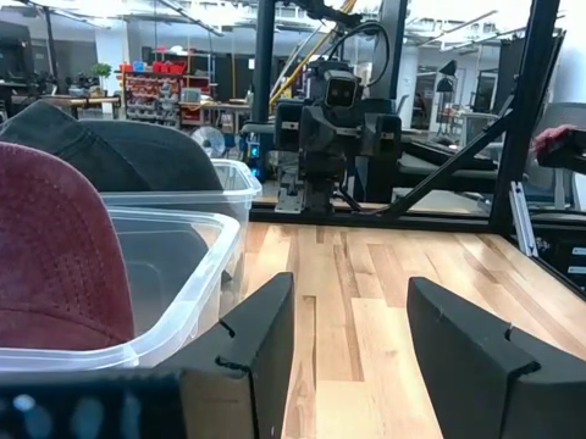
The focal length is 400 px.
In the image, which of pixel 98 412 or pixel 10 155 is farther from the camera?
pixel 10 155

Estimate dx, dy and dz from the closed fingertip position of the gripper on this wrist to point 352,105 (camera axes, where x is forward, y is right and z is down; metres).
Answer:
(0.444, 0.066, -0.180)

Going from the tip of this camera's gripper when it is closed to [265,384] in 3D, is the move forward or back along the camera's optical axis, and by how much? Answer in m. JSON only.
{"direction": "back", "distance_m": 0.040}

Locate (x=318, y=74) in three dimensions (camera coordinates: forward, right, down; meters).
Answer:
(0.564, 0.036, -0.206)

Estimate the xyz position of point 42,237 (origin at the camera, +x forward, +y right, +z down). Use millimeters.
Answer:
(205, -125, 9)

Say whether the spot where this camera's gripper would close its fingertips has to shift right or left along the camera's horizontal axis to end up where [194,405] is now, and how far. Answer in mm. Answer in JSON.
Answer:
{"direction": "left", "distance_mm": 27}

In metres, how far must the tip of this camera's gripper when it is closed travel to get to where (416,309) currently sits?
0.02

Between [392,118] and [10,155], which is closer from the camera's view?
[10,155]

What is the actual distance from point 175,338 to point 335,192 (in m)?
0.55

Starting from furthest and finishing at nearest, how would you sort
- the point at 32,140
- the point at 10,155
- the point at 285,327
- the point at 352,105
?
the point at 352,105 → the point at 32,140 → the point at 10,155 → the point at 285,327

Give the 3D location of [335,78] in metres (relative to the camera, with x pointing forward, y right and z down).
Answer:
(0.536, 0.058, -0.192)

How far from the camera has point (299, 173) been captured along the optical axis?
0.71 m

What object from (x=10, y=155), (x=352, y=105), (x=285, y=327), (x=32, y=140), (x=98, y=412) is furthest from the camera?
(x=352, y=105)

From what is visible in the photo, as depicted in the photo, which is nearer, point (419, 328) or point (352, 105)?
point (419, 328)

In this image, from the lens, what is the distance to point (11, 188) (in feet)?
0.64

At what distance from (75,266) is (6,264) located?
0.096 ft

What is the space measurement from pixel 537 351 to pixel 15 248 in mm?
226

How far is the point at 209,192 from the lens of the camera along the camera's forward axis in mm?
385

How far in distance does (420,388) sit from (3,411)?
0.32 m

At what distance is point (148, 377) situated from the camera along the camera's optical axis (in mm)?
36

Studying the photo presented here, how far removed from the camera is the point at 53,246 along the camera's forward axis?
20.7cm

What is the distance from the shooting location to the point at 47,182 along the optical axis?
19.9cm

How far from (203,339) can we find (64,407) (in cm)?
3.2

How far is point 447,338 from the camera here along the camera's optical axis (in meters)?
0.08

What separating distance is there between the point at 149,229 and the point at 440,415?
0.30 metres

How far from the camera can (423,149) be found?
1.14 metres

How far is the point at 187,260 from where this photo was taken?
1.131 feet
